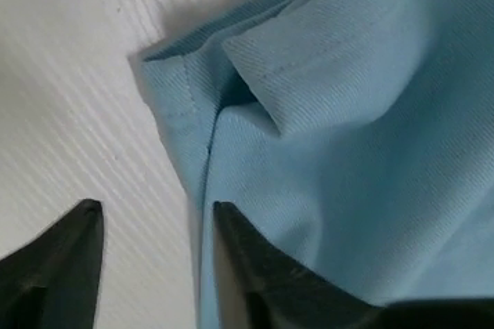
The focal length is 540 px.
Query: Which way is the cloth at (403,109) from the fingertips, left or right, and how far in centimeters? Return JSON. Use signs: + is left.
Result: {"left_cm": -10.3}
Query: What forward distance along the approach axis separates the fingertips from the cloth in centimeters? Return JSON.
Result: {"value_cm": 7.8}
